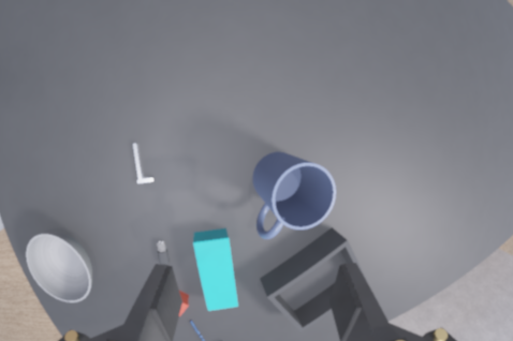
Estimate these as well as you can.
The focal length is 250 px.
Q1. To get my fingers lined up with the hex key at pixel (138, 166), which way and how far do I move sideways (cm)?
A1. 15.8 centimetres to the left

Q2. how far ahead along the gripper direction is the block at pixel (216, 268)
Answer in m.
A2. 0.195 metres

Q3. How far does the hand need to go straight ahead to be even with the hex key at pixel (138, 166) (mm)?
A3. 228 millimetres

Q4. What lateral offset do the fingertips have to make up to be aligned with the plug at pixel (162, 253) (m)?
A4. 0.139 metres to the left

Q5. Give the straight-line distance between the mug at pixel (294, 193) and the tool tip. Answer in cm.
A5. 28.7 centimetres

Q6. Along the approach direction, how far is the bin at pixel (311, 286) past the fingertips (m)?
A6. 0.247 metres

